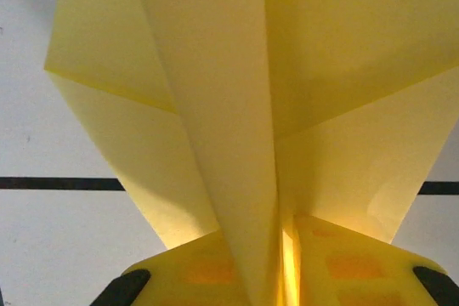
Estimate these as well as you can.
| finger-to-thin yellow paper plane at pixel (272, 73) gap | 0.045 m. |
